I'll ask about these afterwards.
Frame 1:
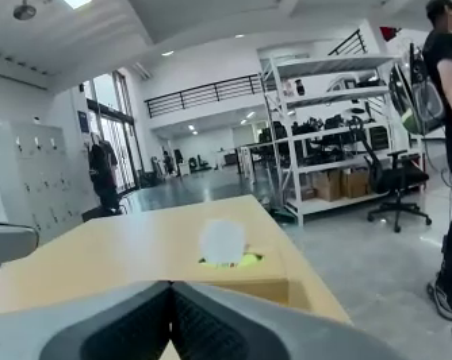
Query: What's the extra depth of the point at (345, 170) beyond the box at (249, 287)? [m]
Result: Roughly 2.10 m farther from the camera.
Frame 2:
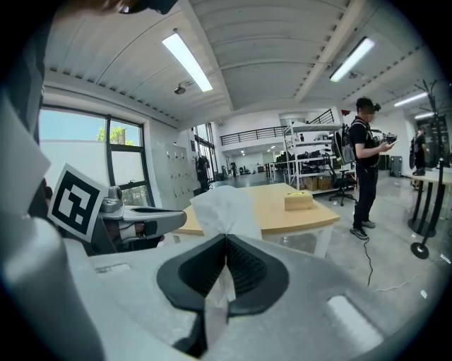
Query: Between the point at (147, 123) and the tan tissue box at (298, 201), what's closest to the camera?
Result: The tan tissue box at (298, 201), it seems.
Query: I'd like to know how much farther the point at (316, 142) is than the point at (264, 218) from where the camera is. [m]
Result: Estimated 1.60 m.
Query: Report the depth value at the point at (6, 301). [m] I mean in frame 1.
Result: 0.28 m, roughly.
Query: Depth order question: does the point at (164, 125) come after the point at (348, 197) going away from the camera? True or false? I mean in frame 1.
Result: True.
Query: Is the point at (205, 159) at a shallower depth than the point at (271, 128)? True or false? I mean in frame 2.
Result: True.
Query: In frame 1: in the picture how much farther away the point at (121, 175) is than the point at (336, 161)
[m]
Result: Around 1.80 m, I think.
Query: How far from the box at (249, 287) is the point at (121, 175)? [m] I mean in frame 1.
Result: 4.59 m
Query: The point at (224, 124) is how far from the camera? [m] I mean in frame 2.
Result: About 4.74 m.
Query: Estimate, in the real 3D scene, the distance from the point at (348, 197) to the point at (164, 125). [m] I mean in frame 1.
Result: Roughly 3.93 m.
